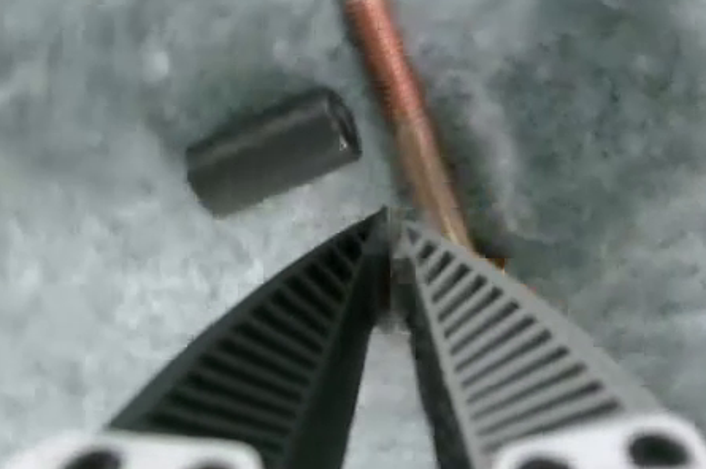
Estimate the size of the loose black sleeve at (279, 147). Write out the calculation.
Actual size ~ 3.7 cm
Edge pixels: (191, 184), (352, 117)
Size in the image = sqrt((352 - 191)**2 + (184 - 117)**2) = 174 px
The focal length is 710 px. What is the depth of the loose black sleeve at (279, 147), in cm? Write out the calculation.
Depth = focal length * actual size / size in the image = 710 * 3.7 / 174 = 15.1 cm
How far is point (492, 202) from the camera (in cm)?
16.2
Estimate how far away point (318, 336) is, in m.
0.10
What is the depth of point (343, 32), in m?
0.15
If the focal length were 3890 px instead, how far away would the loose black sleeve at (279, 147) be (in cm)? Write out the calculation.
Depth = focal length * actual size / size in the image = 3890 * 3.7 / 174 = 82.7 cm
